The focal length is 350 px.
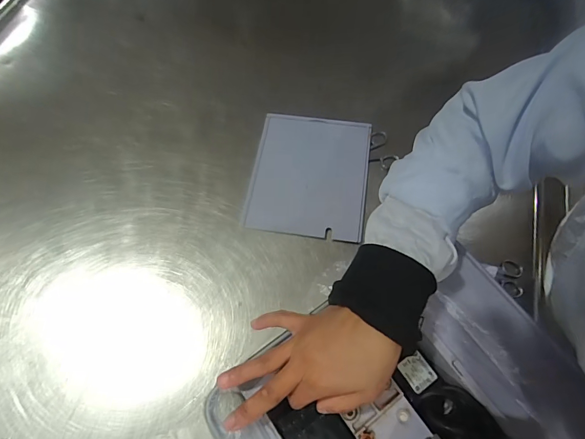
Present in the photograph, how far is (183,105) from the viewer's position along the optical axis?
58.3cm

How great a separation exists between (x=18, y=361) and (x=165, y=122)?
37.3 cm

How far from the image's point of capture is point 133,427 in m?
0.402

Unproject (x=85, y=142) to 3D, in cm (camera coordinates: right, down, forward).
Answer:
(-31.7, -11.9, 54.8)

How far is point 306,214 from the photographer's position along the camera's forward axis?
0.501 meters

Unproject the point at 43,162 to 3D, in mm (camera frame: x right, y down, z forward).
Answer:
(-367, -85, 531)

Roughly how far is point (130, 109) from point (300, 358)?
49.4 cm

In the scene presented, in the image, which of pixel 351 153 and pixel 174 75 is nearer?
pixel 351 153

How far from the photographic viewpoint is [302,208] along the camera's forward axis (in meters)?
0.504

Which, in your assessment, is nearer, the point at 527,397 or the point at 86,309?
the point at 527,397

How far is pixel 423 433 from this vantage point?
1.034 ft

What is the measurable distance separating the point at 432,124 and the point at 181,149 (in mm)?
376

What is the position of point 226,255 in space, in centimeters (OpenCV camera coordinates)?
(-9.0, 4.9, 48.6)

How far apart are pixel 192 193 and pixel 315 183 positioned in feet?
0.599

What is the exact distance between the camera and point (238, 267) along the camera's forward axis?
480mm

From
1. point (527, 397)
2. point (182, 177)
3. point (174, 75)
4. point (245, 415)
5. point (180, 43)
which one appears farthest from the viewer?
point (180, 43)

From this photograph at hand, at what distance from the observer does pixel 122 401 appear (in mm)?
416

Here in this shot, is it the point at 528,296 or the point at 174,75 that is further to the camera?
the point at 174,75

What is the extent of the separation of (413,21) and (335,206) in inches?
23.37

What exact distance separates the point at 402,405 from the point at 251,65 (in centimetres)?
69.1

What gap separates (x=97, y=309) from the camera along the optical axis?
18.02 inches

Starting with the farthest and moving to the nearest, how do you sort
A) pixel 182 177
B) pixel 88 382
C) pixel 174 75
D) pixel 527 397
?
pixel 174 75 → pixel 182 177 → pixel 88 382 → pixel 527 397

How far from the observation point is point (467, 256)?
1.195ft
